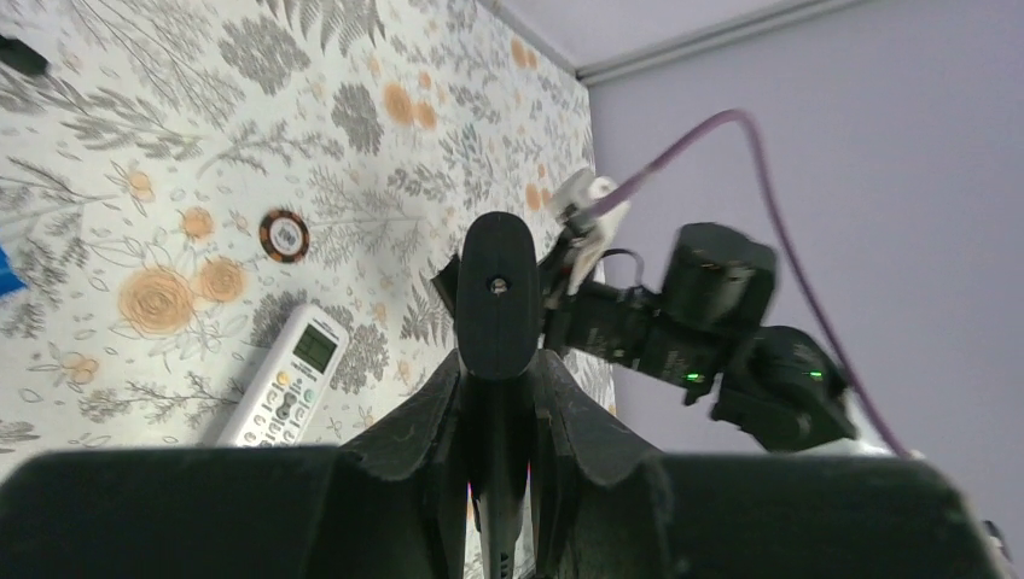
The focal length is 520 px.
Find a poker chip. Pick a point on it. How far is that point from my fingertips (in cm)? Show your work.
Where the fingertips would meet: pixel (506, 360), depth ≈ 14.9 cm
Poker chip: pixel (283, 226), depth ≈ 37.8 cm
Ahead = object depth − fingertip depth = 37.8 − 14.9 = 22.9 cm
Right of the fingertips ≈ -16.7 cm
Down from the fingertips ≈ -6.9 cm
Straight-line distance = √(ahead² + right² + down²) = √(22.9² + (-16.7)² + (-6.9)²) = 29.2 cm
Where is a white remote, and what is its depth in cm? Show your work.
Position in the image: (268, 422)
Edge pixels: (259, 370), (316, 403)
Apparent size = √((316 − 259)² + (403 − 370)²) = 66 px
True size ≈ 4.6 cm
Distance from the camera = focal length × true size / apparent size = 520 × 4.6 / 66 = 36.2 cm
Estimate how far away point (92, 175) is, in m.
0.281
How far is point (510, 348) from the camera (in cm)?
9.2
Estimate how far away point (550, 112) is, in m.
0.794
